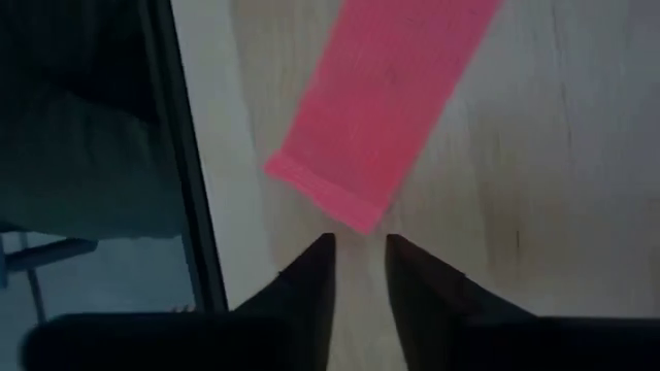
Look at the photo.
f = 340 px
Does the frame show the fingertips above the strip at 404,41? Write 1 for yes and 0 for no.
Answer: 0
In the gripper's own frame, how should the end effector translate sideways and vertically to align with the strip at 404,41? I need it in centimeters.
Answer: 1.3 cm right; 6.2 cm up
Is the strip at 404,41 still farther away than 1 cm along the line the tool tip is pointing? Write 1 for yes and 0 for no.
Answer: 1
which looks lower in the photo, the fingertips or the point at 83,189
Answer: the fingertips
